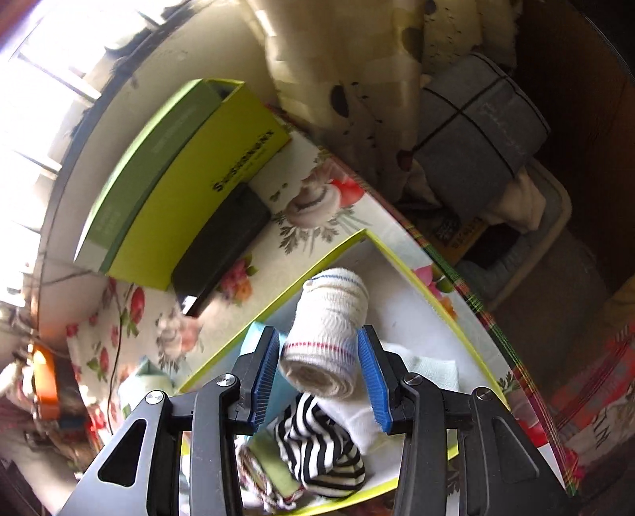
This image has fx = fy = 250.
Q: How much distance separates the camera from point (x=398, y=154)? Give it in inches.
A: Along the camera's viewing axis, point (x=398, y=154) is 11.4 inches out.
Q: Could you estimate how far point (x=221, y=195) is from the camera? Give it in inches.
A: From where the picture was taken, point (x=221, y=195) is about 10.6 inches away.
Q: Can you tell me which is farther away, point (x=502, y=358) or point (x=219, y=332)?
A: For point (x=502, y=358) versus point (x=219, y=332), the deeper object is point (x=219, y=332).
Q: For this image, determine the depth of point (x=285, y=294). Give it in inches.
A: The camera depth at point (x=285, y=294) is 6.7 inches.
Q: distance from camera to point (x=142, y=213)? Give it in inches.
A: In camera coordinates, point (x=142, y=213) has a depth of 8.3 inches.
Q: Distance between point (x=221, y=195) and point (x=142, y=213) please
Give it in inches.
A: The distance of point (x=221, y=195) from point (x=142, y=213) is about 3.8 inches.
